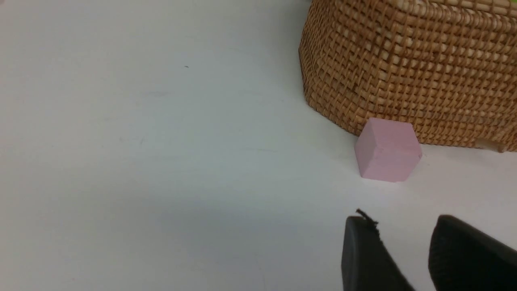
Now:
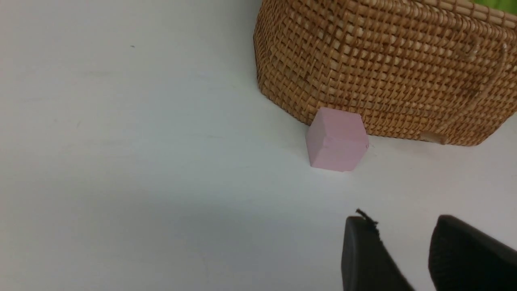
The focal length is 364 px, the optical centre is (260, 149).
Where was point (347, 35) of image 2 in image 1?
[396, 46]
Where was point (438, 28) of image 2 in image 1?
[492, 33]
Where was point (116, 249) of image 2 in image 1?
[179, 258]
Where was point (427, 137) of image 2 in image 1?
[482, 145]
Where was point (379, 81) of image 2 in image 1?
[430, 89]
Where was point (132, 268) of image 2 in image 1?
[194, 277]
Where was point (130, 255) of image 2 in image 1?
[192, 264]
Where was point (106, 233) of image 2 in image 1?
[170, 243]
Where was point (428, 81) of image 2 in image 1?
[482, 87]
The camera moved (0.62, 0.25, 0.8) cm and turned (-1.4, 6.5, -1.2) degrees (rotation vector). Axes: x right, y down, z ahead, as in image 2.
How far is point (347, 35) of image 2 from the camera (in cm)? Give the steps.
Same point in image 1: (396, 46)
Lens distortion: small
Without the rotation = (396, 46) rotated by (1.4, -6.5, 1.2) degrees = (354, 42)
Parallax in x = 354 - 347 = 7 px, too small to triangulate
Estimated depth ≈ 25.4 cm
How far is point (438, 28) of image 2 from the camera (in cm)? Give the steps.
Same point in image 1: (492, 33)
Lens distortion: small
Without the rotation = (492, 33) rotated by (1.4, -6.5, 1.2) degrees = (441, 35)
Parallax in y = 35 - 28 = 7 px, too small to triangulate
Estimated depth ≈ 25.7 cm
